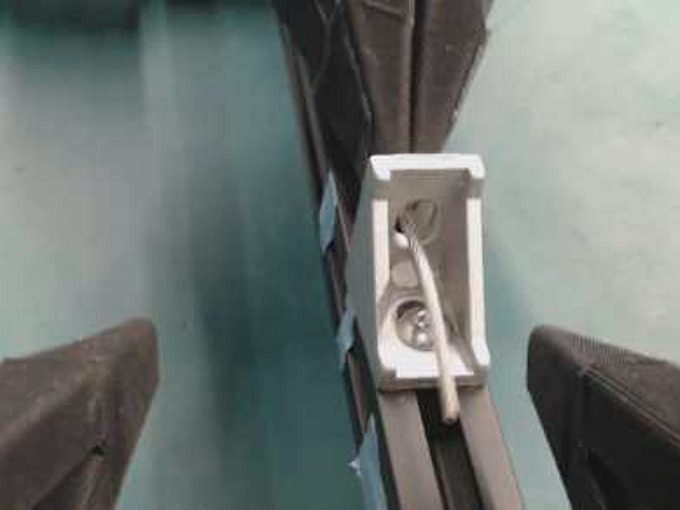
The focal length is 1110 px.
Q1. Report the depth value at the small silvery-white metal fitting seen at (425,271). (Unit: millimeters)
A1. 188 mm

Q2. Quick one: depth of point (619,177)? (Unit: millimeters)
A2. 293 mm

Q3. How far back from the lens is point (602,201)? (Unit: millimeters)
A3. 285 mm

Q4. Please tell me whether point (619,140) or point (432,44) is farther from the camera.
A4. point (619,140)

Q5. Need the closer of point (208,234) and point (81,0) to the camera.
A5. point (208,234)

